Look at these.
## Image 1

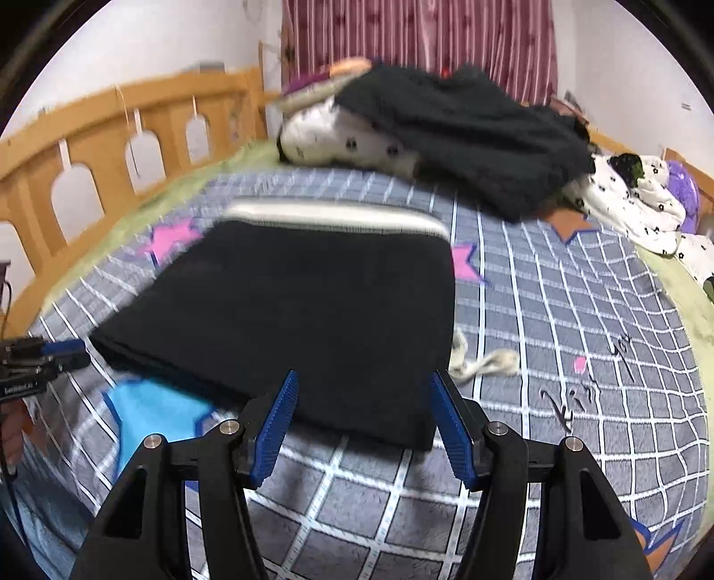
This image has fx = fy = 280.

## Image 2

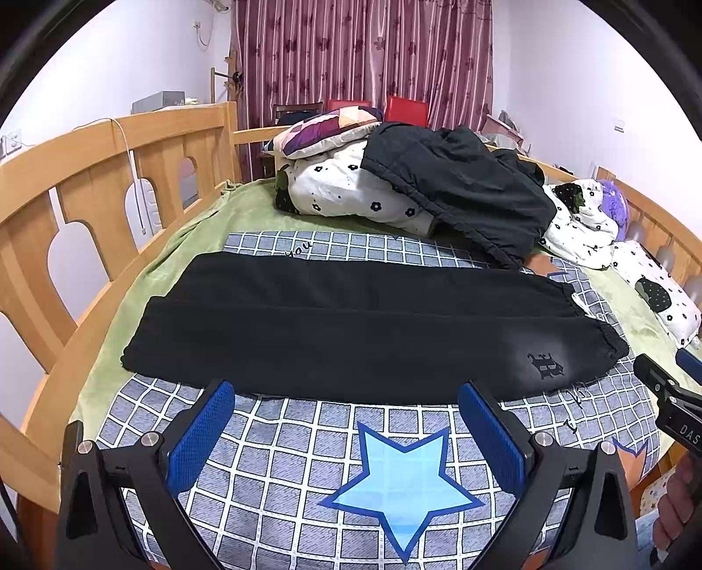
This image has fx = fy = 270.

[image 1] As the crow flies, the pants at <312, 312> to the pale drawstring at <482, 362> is 0.141 meters.
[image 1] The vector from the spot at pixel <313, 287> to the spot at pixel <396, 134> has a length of 0.394 meters.
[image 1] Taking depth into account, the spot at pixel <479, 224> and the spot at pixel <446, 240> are 0.200 meters apart.
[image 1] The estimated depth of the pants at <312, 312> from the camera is 0.203 meters.
